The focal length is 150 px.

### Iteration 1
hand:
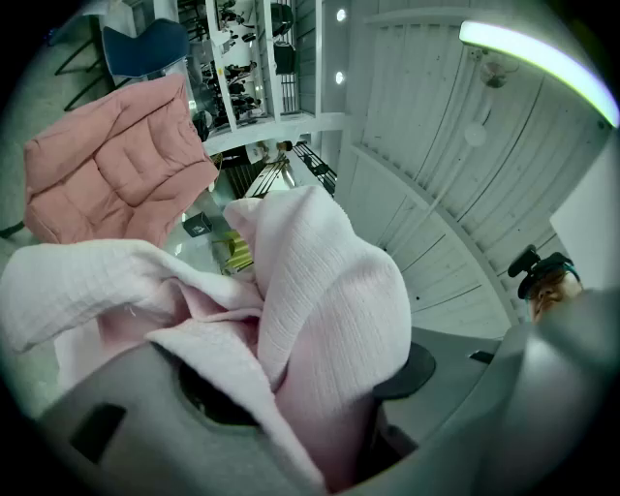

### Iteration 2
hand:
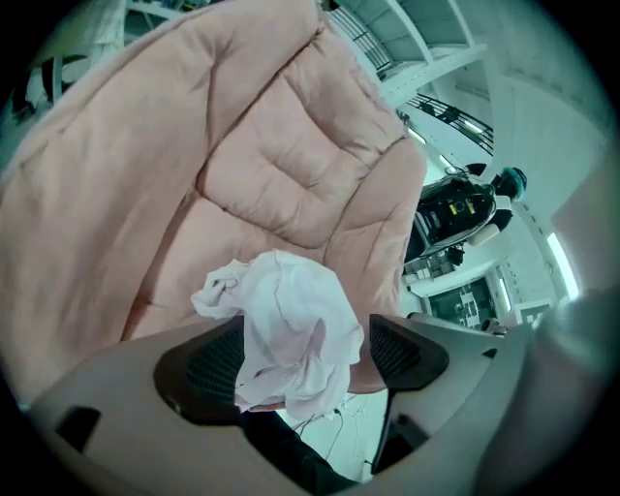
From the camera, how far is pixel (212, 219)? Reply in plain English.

Pixel (212, 219) is at a depth of 0.8 feet.

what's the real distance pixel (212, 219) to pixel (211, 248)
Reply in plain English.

Straight-line distance, pixel (212, 219) to pixel (211, 248): 0.2 feet.

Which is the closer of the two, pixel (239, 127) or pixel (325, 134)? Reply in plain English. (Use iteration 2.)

Of pixel (239, 127) and pixel (325, 134), the shallower in depth is pixel (239, 127).

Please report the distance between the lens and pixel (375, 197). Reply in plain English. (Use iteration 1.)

Relative to the camera, pixel (375, 197) sits at a depth of 7.4 feet.

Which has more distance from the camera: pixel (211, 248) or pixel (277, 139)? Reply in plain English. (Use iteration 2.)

Comparing pixel (211, 248) and pixel (277, 139), the more distant object is pixel (277, 139).

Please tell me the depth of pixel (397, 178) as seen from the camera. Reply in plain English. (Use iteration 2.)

The distance between the lens and pixel (397, 178) is 1.2 feet.

